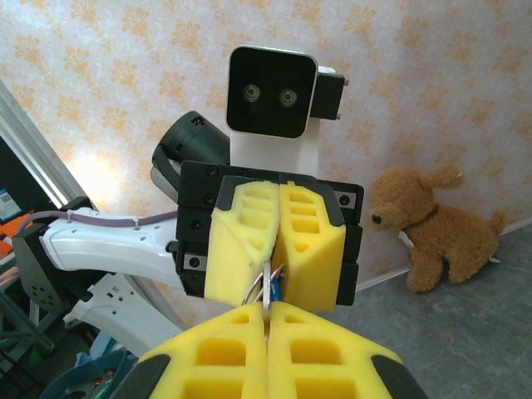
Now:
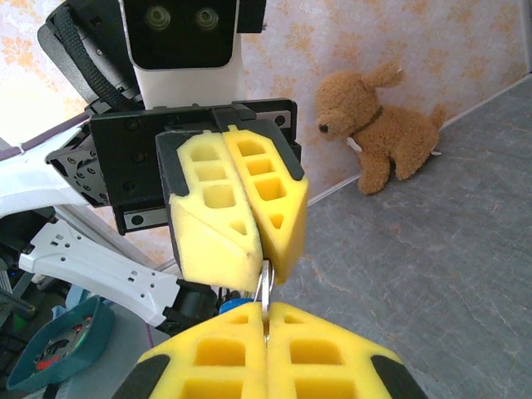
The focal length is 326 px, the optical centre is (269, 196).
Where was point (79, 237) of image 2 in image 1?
[132, 292]
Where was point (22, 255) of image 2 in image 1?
[79, 302]
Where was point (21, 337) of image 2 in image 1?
[33, 374]
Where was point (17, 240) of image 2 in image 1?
[81, 287]
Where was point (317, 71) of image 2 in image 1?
[374, 163]
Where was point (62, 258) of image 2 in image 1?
[114, 311]
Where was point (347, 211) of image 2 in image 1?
[393, 307]
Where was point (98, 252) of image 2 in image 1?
[144, 311]
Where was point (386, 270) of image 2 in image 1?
[435, 384]
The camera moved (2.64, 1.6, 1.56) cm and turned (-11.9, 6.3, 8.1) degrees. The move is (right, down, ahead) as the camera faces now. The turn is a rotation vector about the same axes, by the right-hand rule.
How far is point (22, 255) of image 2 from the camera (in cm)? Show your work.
In image 1: (79, 302)
Lens distortion: small
Without the rotation = (79, 302) rotated by (11.9, -6.3, -8.1) degrees = (53, 264)
Disparity in x = 53 - 22 = 31 px
Pixels from centre = 53 - 269 = -216 px
Depth = (focal length · move right - pixels from centre · move ahead) / disparity = (326 · 2.64 - (-216) · 1.56) / 31 = (860.64 - (-336.96)) / 31 = 1197.6 / 31 = 38.6 cm
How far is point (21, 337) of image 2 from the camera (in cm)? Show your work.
In image 1: (33, 374)
Lens distortion: small
Without the rotation = (33, 374) rotated by (11.9, -6.3, -8.1) degrees = (25, 337)
Disparity in x = 25 - 21 = 4 px, too small to triangulate
Estimated depth ≈ 289.1 cm
